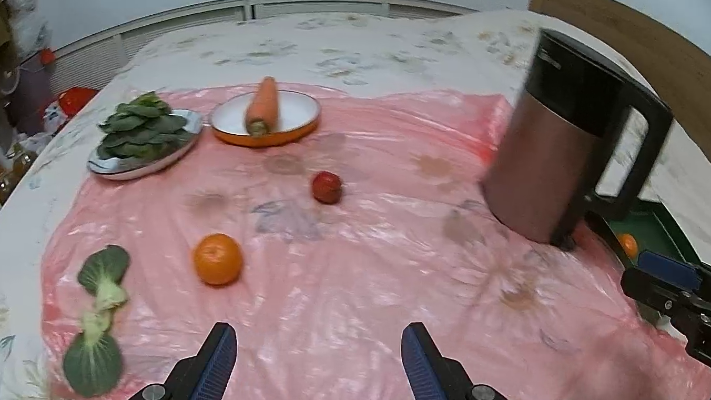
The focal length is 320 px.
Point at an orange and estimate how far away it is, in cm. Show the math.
Pixel: (216, 257)
Endpoints: (211, 235), (224, 285)
Span in pixels = √((224 − 211)² + (285 − 235)²) = 52 px
Real span ≈ 4.5 cm
Depth = focal length × real span / span in pixels = 320 × 4.5 / 52 = 27.7 cm
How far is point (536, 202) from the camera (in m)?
0.31
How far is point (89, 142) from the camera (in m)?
0.47
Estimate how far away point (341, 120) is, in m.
0.48
